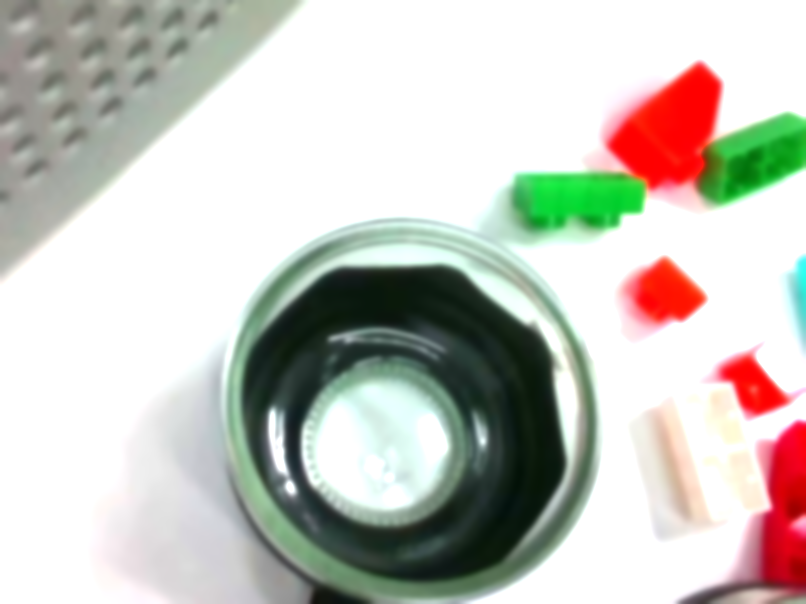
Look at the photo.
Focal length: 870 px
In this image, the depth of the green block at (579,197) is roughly 22.4 centimetres.
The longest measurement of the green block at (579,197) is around 3.4 centimetres.
